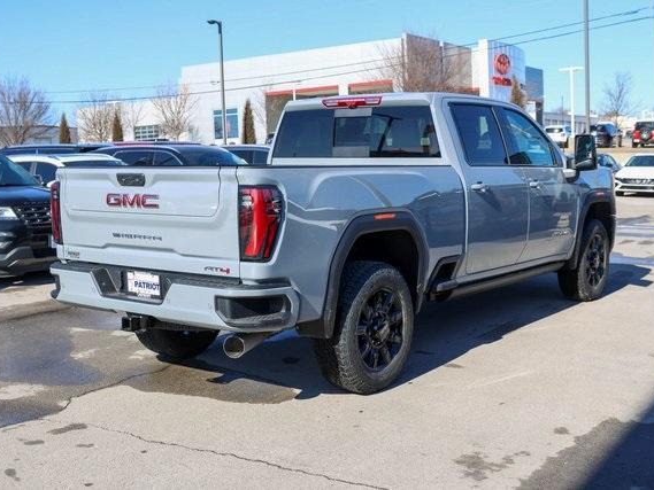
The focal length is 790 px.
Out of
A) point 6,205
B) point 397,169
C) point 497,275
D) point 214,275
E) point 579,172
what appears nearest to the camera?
point 214,275

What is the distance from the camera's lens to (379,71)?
4657 centimetres

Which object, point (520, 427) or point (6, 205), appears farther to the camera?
point (6, 205)

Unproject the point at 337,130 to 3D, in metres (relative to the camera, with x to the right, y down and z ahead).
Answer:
(0.09, -0.98, 6.74)

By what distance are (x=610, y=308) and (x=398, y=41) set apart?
39.2m

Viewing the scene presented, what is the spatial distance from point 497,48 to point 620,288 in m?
44.8

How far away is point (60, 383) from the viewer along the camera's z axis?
568 centimetres

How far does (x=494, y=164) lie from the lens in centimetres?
659

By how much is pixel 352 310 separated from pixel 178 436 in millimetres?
1305

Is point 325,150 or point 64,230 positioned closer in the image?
point 64,230

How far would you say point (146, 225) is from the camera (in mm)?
4875

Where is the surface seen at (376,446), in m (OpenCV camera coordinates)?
(0.28, 1.13, 4.43)

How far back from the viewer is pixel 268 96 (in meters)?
55.8

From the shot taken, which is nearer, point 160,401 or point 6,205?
point 160,401

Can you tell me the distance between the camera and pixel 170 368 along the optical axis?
606 cm

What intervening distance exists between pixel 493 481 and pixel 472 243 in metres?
2.51

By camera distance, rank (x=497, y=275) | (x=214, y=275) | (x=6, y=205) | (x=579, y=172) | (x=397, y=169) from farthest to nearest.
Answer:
1. (x=6, y=205)
2. (x=579, y=172)
3. (x=497, y=275)
4. (x=397, y=169)
5. (x=214, y=275)

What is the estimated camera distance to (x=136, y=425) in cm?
481

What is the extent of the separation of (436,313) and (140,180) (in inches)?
158

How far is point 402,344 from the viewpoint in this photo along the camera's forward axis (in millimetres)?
5545

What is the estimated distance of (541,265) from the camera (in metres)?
7.46

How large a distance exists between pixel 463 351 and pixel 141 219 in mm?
2947

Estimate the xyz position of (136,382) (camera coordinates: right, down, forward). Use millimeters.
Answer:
(-1378, 996, 5708)
